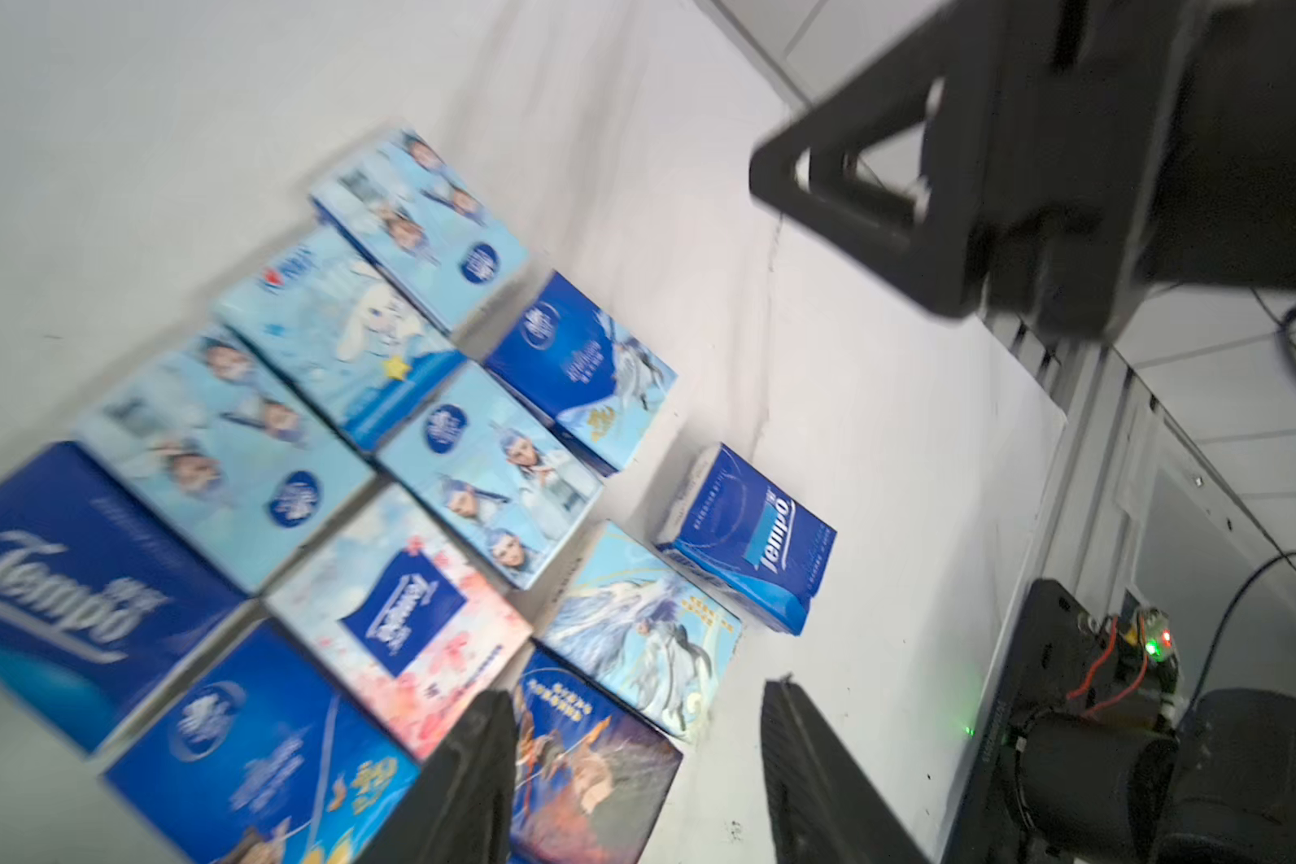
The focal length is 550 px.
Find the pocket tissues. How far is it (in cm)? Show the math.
Location: (407, 456)
Endpoints: (425, 410), (565, 541)
Apparent span = √((565 - 425)² + (541 - 410)²) = 192 px
Actual span ≈ 6.9 cm
Depth = focal length × actual span / apparent span = 550 × 6.9 / 192 = 19.8 cm
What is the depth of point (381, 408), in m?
0.191
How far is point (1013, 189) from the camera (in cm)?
9.8
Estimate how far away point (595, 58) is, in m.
0.294
